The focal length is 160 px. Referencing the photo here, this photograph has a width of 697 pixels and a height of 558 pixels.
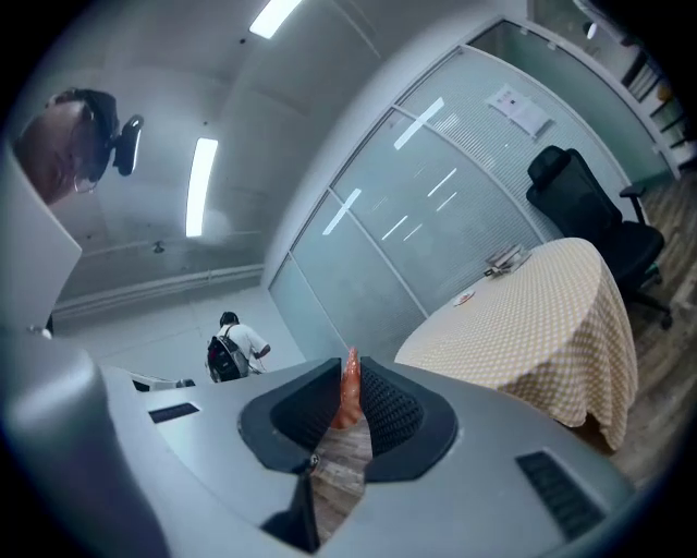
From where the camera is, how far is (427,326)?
94.6 centimetres

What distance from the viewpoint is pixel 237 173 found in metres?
1.912

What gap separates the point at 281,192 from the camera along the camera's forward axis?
7.382ft

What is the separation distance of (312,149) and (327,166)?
1.396ft

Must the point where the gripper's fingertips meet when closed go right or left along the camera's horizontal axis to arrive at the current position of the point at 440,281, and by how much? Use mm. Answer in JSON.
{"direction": "right", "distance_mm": 757}

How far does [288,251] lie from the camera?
2.341 m

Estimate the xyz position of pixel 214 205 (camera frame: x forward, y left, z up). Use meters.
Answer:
(2.020, 2.114, 1.143)

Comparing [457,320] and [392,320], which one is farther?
[392,320]

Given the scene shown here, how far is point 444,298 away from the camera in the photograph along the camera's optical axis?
1.253 metres

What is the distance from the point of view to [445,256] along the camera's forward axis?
3.921 ft

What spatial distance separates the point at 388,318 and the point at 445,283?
2.116 feet

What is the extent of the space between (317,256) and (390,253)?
3.110 feet

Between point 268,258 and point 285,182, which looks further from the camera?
point 268,258

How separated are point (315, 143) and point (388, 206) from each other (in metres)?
1.370

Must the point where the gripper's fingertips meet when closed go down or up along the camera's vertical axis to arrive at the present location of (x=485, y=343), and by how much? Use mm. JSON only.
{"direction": "down", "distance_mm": 139}

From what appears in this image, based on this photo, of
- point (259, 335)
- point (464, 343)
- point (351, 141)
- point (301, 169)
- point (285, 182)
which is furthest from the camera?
point (259, 335)

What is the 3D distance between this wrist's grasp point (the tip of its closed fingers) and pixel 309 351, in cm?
272.0

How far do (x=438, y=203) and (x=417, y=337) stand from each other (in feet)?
3.356

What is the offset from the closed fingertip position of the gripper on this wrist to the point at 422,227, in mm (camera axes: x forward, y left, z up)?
(1159, -608, 478)

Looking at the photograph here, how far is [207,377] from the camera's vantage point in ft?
5.362

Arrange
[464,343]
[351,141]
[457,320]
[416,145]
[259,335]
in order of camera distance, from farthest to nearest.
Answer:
[259,335], [351,141], [416,145], [457,320], [464,343]

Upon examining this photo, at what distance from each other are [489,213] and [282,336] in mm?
3168

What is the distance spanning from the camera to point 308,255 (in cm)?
210.9

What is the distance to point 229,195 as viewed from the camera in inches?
81.62

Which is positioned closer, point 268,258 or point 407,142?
point 407,142

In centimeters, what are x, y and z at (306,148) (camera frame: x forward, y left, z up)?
(183.4, 57.2, 173.8)

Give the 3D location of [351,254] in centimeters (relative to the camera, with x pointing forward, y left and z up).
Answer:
(171.8, -2.0, 25.4)
